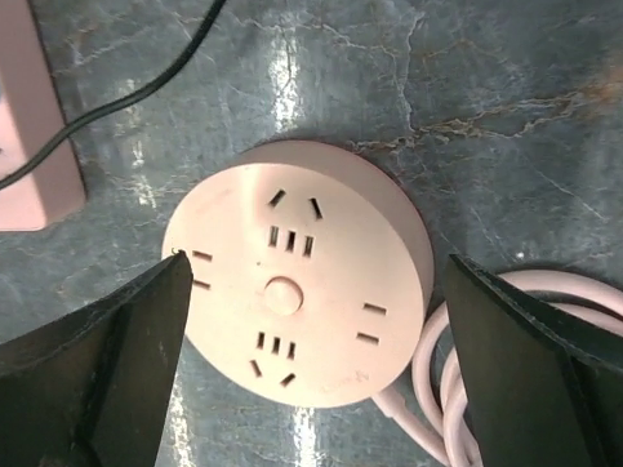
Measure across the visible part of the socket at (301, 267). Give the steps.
Physical size ≈ 10.2 cm
Edge pixels: (267, 144), (341, 405)
Size in pixels = √((341 - 267)² + (405 - 144)²) = 271 px
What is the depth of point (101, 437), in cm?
8.9
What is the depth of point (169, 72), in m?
0.194
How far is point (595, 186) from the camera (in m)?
0.165
